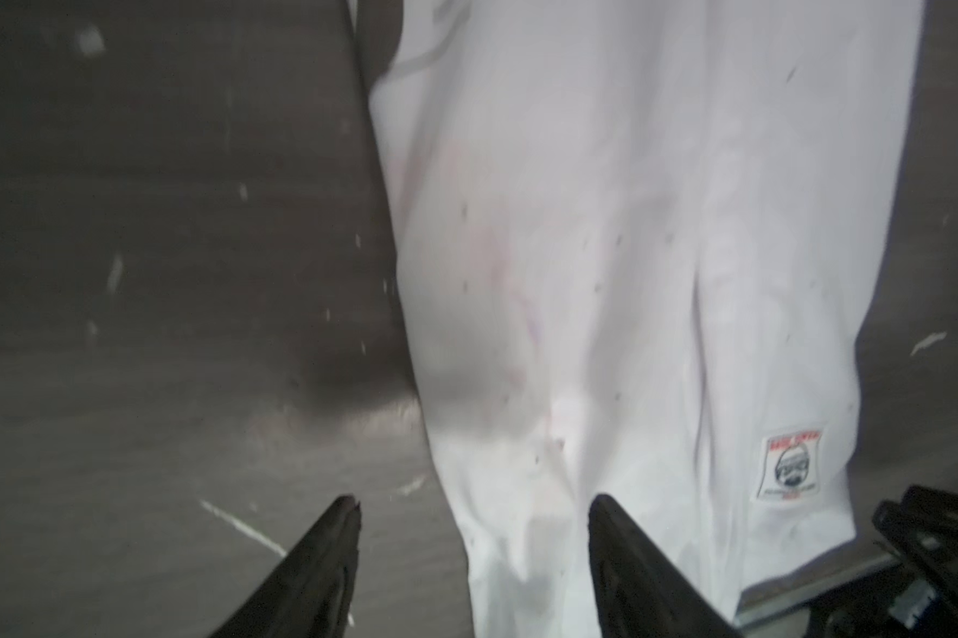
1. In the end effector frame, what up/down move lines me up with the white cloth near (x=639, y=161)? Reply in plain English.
7.5 cm up relative to the gripper axis.
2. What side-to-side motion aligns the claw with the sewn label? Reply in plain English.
That's 16.1 cm right.
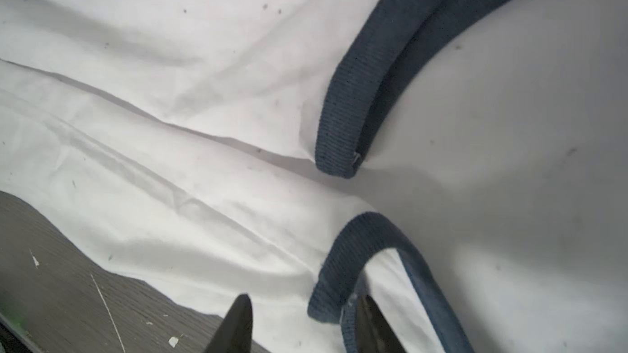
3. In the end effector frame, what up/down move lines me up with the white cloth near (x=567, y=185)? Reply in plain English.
2.8 cm up relative to the gripper axis.
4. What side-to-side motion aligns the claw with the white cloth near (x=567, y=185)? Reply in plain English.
That's 8.7 cm right.
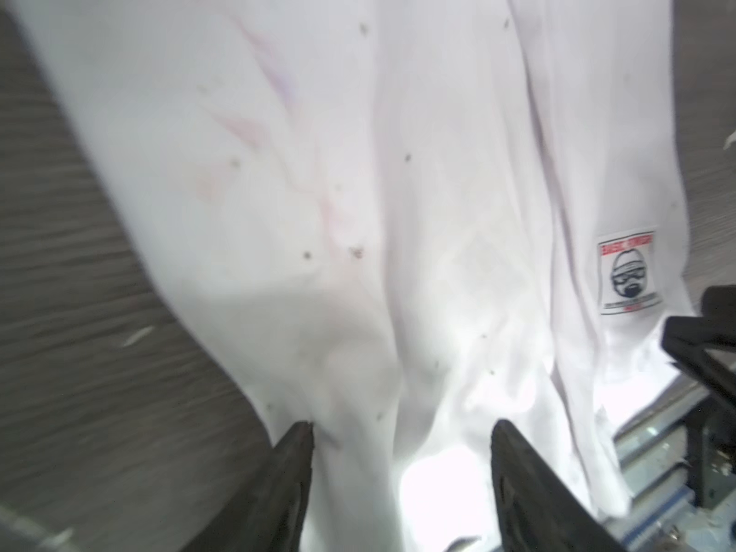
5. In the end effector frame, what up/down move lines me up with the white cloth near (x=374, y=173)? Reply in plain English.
6.8 cm up relative to the gripper axis.
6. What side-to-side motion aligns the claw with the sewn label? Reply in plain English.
That's 12.1 cm right.
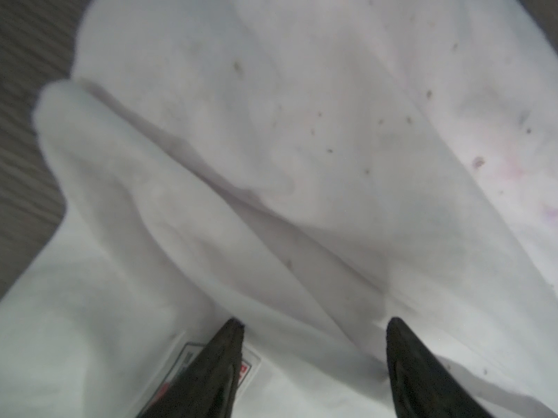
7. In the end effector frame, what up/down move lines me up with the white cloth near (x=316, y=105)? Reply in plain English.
7.8 cm up relative to the gripper axis.
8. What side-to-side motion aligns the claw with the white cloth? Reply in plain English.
That's 0.4 cm right.
